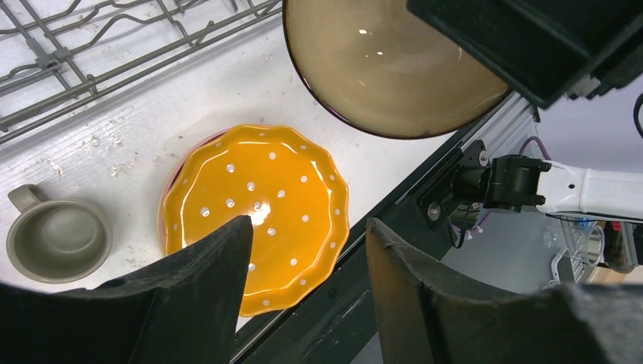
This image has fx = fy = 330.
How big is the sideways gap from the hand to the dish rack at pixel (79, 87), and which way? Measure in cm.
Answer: left: 21.4 cm
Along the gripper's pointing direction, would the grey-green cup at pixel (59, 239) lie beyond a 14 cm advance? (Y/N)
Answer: N
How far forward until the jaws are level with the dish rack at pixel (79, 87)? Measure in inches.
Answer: 6.7 in
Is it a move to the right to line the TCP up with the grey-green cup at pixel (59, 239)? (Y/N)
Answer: N
